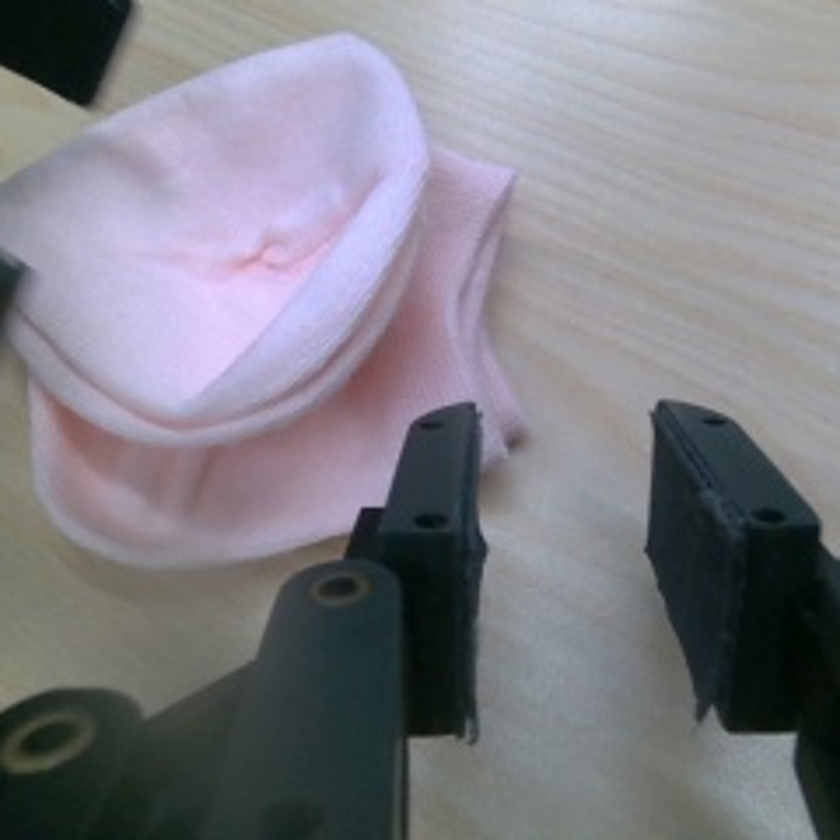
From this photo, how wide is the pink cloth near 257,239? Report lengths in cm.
8.3 cm
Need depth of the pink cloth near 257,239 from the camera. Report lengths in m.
0.141 m
